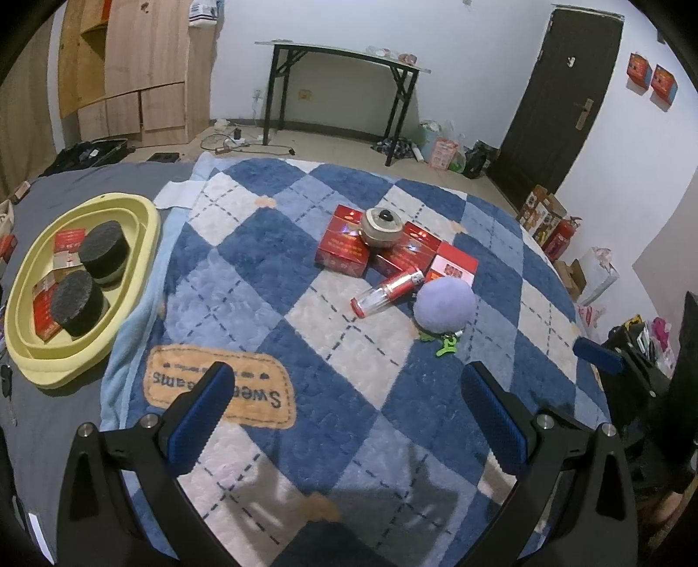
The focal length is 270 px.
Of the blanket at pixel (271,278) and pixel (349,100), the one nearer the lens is the blanket at pixel (271,278).
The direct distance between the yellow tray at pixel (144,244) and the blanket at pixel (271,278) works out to 0.15 m.
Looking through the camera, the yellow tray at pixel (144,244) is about 0.22 m away.
